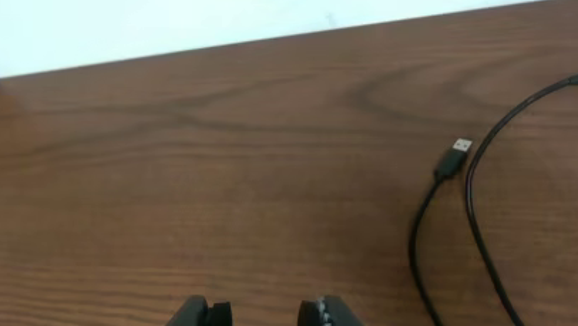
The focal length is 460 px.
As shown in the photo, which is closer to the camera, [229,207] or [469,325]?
[469,325]

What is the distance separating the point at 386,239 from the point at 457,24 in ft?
0.78

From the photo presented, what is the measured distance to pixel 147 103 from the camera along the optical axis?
521 millimetres

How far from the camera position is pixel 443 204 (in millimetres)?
367

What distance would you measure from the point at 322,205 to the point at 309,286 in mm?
70

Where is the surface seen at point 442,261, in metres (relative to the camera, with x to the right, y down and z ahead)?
(0.111, 0.072, 0.343)

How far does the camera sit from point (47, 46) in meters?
0.57

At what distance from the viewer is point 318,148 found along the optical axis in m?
0.43

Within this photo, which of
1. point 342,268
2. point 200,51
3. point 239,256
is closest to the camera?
point 342,268

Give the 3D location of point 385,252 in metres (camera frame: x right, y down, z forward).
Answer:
(0.073, 0.068, 0.358)

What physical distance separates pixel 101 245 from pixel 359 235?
0.24 metres

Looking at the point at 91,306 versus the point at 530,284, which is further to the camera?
the point at 91,306

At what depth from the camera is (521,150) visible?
37.5 cm

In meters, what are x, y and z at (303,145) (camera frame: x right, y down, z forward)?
(0.013, -0.016, 0.431)

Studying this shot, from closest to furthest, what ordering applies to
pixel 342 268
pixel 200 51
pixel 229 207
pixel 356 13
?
pixel 342 268
pixel 229 207
pixel 356 13
pixel 200 51

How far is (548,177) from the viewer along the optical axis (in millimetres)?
357

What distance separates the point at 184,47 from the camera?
0.55 metres

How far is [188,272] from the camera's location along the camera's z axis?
39.1 centimetres

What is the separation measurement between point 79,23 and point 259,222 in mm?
338

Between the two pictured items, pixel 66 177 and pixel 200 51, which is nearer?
pixel 66 177

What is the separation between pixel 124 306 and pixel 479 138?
0.33m

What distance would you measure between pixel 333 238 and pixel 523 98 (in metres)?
0.20

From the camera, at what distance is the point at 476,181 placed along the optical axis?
1.216 feet
